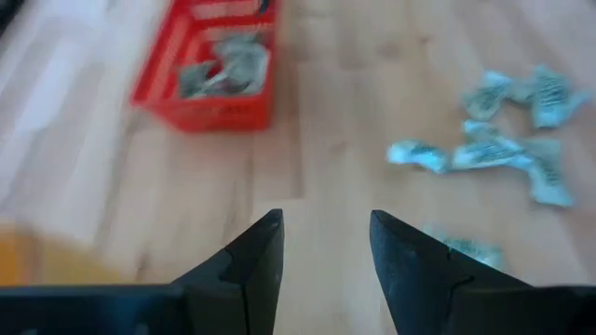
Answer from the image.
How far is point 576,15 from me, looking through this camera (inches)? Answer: 12 inches
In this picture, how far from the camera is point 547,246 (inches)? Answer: 8 inches
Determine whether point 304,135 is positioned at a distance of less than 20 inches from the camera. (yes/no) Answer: yes
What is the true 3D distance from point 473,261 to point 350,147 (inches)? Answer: 8 inches
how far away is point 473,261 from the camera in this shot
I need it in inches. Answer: 3 inches
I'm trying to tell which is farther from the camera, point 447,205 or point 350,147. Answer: point 350,147
